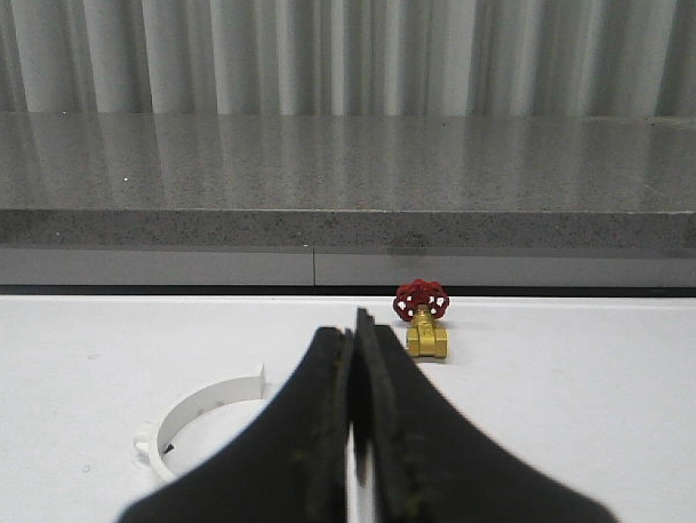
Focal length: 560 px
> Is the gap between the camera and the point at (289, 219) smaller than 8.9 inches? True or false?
false
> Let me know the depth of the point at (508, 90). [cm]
110
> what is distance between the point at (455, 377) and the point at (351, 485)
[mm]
303
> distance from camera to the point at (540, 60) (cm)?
107
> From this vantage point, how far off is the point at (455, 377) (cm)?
47
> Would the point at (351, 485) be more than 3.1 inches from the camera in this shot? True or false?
true
